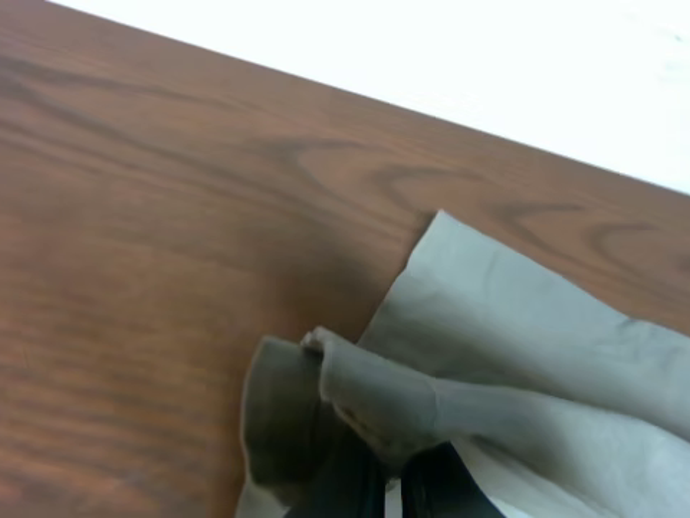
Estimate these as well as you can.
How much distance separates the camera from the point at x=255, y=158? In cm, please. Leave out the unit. 36.5
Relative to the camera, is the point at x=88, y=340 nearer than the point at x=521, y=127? yep
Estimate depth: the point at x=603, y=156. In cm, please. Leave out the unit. 44.3
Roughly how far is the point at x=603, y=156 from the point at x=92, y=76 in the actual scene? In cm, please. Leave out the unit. 45.5
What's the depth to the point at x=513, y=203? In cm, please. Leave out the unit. 40.7
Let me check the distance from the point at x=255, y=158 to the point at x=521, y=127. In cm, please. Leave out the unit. 25.0
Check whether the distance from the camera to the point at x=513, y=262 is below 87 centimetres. yep
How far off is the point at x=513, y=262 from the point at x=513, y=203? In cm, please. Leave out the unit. 6.7
